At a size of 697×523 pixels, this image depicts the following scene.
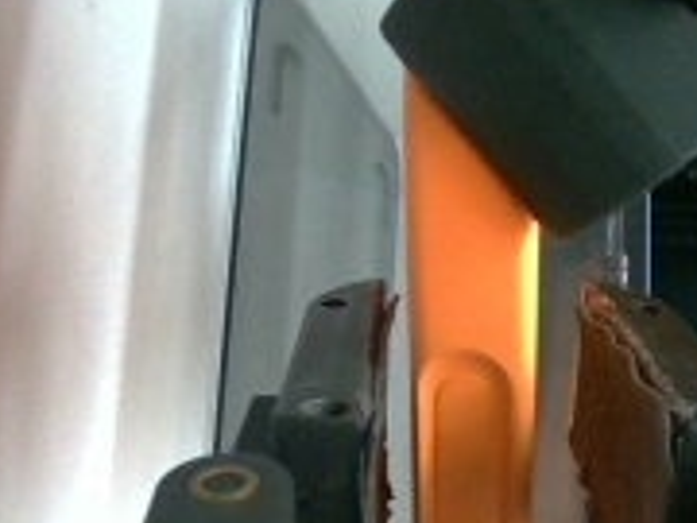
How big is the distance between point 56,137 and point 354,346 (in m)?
0.081

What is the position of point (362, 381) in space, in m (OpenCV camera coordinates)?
(0.001, 0.011, 0.080)

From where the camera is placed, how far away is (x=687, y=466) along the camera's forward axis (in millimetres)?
71

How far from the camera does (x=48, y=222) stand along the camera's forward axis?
0.465 feet

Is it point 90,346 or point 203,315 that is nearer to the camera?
point 90,346

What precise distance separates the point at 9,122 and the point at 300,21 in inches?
5.10

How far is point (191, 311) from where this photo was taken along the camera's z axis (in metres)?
0.189

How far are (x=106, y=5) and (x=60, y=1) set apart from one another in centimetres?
1.4

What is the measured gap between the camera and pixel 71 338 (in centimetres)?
14.7

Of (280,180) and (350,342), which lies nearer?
(350,342)

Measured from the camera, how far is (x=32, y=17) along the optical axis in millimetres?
139

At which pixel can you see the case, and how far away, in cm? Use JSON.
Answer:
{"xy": [466, 404], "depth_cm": 8.0}

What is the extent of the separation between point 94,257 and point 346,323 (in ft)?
0.248

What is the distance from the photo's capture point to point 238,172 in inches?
8.38

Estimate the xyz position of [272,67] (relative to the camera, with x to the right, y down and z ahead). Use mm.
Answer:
(-20, -52, 231)

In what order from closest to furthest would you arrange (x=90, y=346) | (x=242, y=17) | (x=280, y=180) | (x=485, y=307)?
(x=485, y=307) → (x=90, y=346) → (x=242, y=17) → (x=280, y=180)

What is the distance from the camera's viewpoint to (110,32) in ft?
0.527

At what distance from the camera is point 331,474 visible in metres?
0.073
